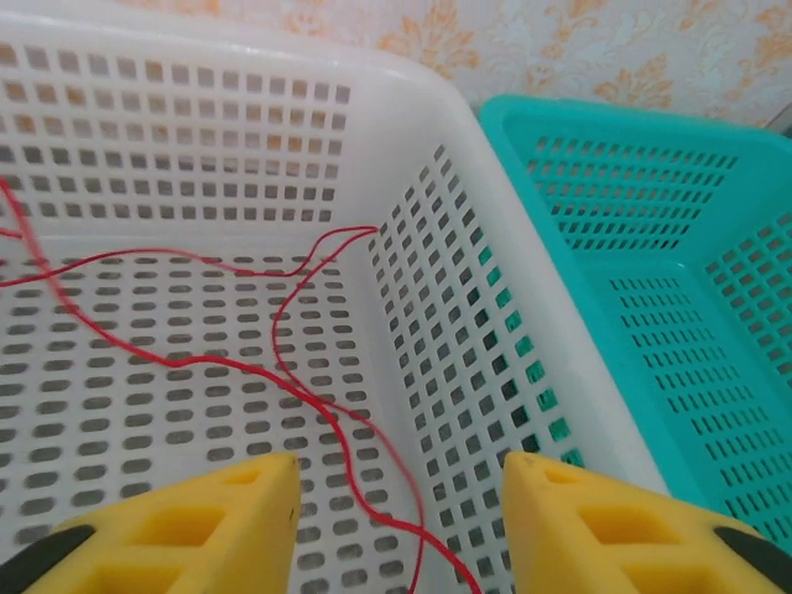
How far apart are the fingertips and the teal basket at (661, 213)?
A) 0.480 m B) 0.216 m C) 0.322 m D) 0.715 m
C) 0.322 m
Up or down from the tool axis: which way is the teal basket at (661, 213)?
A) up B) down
B) down
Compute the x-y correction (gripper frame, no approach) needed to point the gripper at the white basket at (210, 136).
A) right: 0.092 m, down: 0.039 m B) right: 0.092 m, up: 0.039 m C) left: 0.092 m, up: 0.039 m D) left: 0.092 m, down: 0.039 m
C) left: 0.092 m, up: 0.039 m
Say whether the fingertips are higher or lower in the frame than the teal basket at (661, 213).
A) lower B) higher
A) lower
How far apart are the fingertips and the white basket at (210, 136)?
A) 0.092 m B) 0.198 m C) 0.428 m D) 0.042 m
B) 0.198 m
